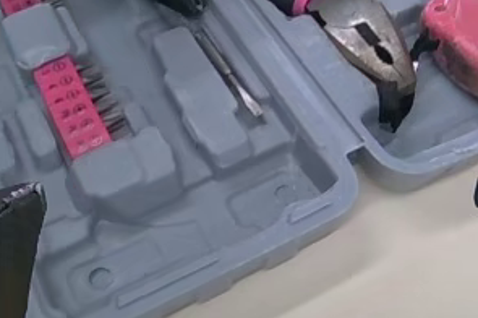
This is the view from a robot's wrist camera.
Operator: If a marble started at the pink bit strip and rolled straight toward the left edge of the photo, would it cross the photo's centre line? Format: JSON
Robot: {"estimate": "no"}
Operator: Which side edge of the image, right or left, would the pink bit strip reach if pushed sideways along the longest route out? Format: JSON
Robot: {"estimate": "right"}
